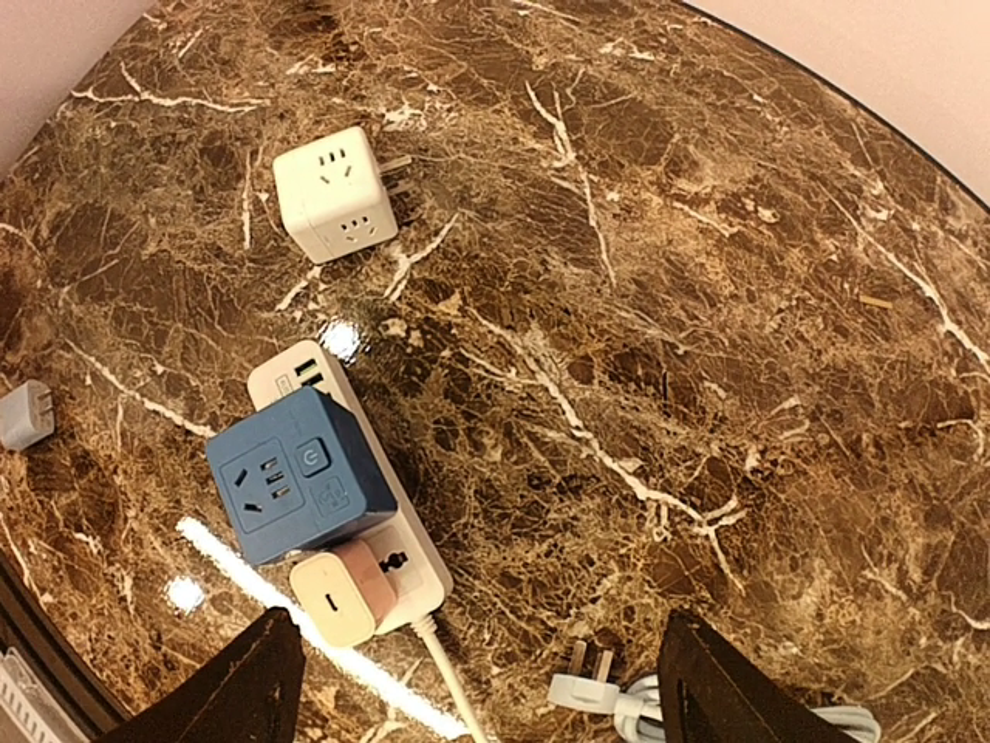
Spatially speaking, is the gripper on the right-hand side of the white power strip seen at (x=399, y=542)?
Yes

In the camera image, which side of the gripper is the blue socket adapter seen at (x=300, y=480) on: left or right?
Left

